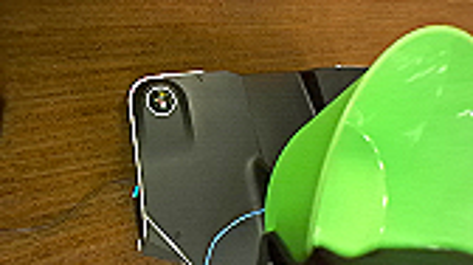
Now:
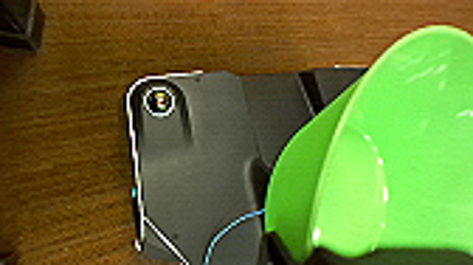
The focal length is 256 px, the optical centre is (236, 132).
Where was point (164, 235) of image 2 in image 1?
[167, 235]
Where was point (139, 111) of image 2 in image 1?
[140, 109]
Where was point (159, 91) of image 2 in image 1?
[161, 91]
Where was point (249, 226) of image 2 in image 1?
[249, 226]
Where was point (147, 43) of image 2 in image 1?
[148, 41]
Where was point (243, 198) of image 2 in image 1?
[244, 198]
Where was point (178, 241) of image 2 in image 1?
[180, 240]
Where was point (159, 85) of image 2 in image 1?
[160, 85]
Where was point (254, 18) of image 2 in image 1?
[255, 16]
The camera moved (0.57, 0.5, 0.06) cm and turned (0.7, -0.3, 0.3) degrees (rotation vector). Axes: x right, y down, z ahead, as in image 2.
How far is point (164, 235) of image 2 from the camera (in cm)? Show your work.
Same point in image 1: (167, 235)
Lens distortion: small
With the camera's turn undone = (167, 235) rotated by (-0.7, 0.3, -0.3) degrees = (169, 239)
Shift in x = 169 − 164 = 5 px, too small to triangulate
Estimated depth ≈ 40.2 cm
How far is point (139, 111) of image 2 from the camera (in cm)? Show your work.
Same point in image 1: (140, 109)
Lens distortion: small
With the camera's turn undone = (140, 109) rotated by (-0.7, 0.3, -0.3) degrees = (142, 113)
Shift in x = 142 − 139 = 3 px, too small to triangulate
Estimated depth ≈ 45.3 cm
